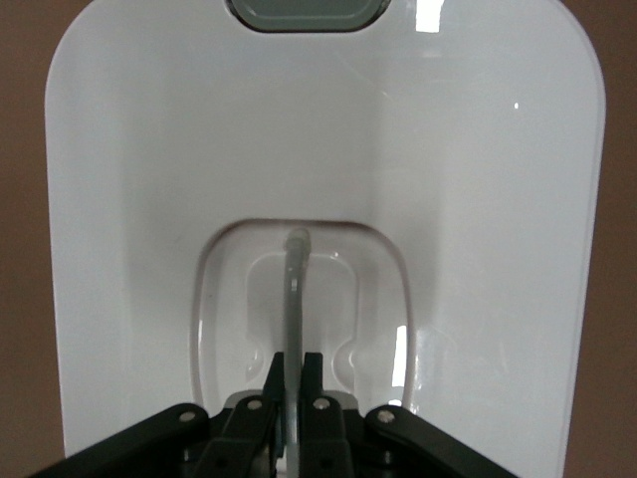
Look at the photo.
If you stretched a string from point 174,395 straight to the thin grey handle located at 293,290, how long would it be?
They're about 8.1 cm apart.
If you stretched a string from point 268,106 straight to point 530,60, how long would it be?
They're about 10.4 cm apart.
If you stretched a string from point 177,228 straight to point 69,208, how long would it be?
They're about 5.0 cm apart.
